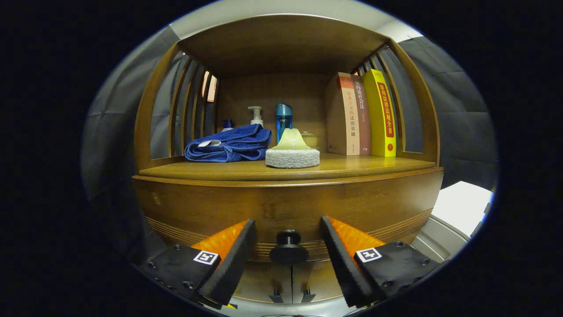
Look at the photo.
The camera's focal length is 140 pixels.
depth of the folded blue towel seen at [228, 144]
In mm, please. 284mm
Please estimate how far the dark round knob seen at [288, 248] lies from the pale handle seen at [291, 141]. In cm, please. 16.3cm
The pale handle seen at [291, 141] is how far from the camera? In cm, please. 21.1cm
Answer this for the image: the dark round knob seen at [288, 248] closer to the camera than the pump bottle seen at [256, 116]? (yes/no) yes
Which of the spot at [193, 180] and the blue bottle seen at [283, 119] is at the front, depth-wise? the spot at [193, 180]
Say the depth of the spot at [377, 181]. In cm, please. 15.1cm
